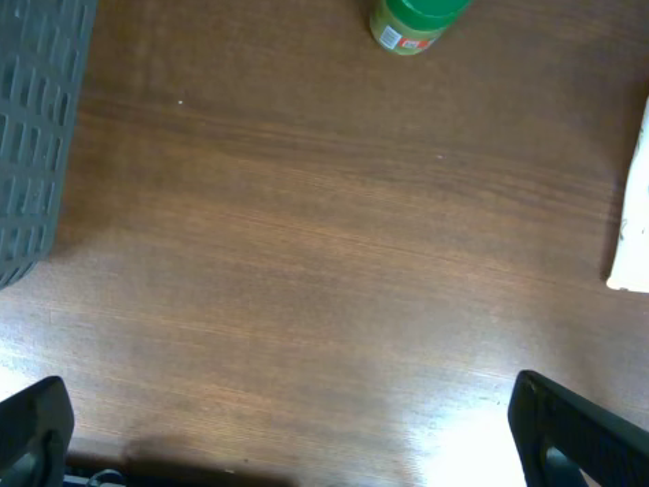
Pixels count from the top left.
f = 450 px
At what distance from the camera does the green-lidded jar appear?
34.4 centimeters
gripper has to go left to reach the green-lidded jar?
no
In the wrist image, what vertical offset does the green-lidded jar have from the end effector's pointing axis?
up by 7.8 centimeters
